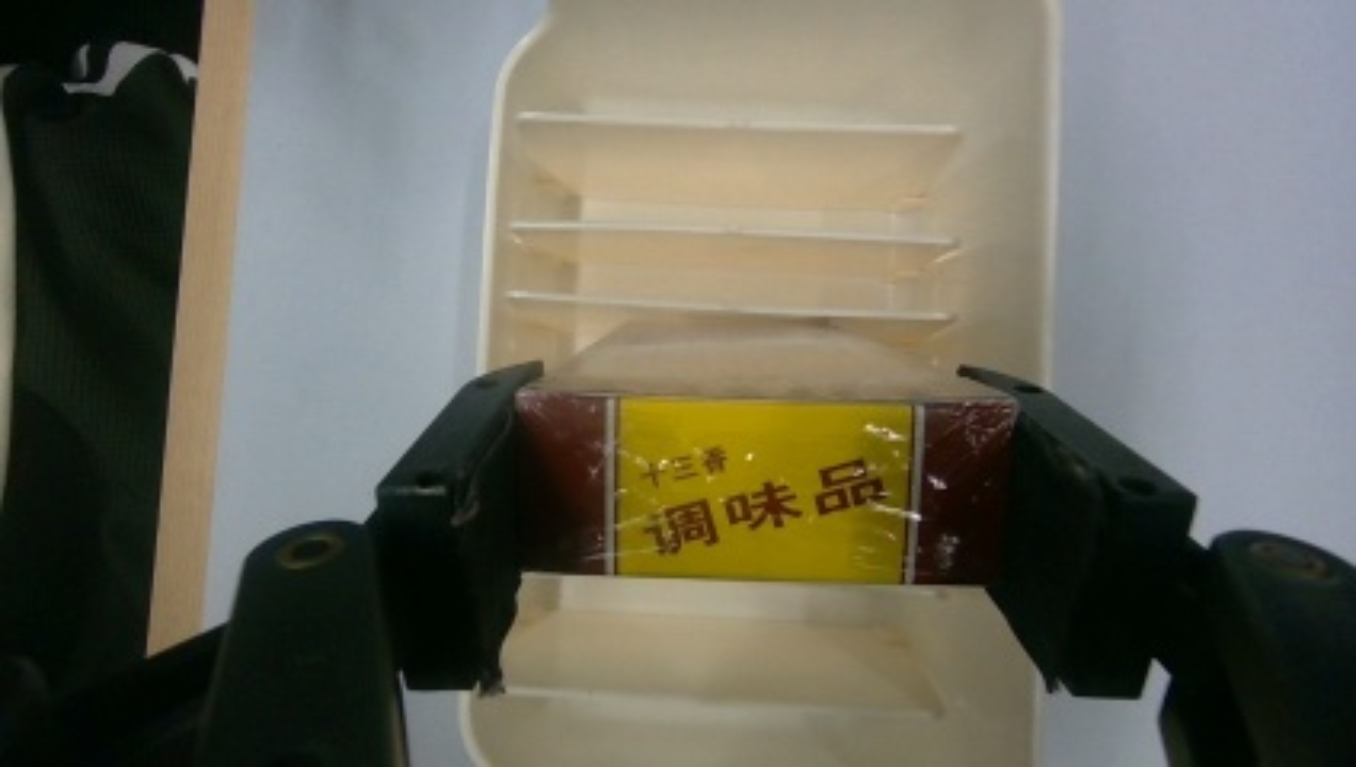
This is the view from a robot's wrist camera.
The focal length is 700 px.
### Would a finger opening of 1 cm be too small for the yellow label? Return a boolean.
True

### When the yellow label is the comparison point, does the cream plastic tray at <775, 158> sit closer to the camera or farther from it?
Farther.

### To get to the cream plastic tray at <775, 158>, what vertical direction in the photo does the yellow label need to move in?
Up.

